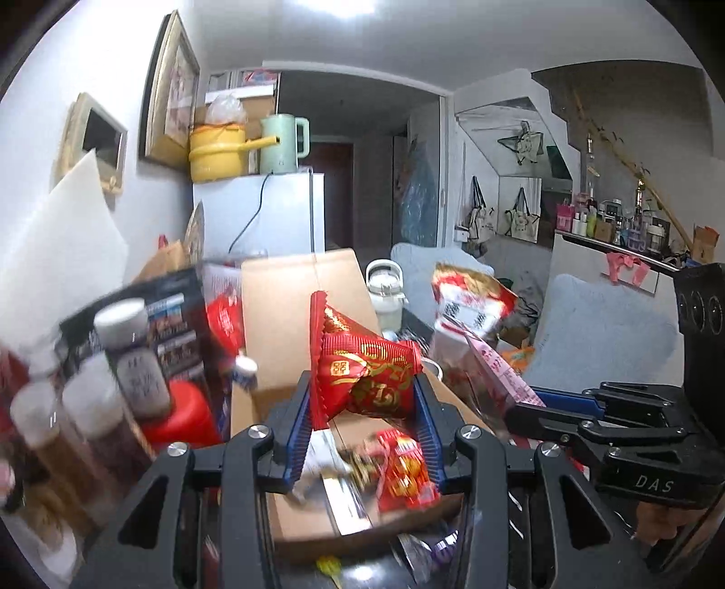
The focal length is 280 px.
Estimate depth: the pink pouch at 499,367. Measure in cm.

I'd say 14.3 centimetres.

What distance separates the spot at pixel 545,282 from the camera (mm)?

It's roughly 1882 millimetres from the lens.

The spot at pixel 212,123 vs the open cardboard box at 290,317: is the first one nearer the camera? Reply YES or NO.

NO

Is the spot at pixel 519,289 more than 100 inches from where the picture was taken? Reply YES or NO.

NO

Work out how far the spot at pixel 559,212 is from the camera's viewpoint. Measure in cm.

That's 139.1 centimetres.

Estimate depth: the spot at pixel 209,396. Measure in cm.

Depth: 35.8 centimetres.

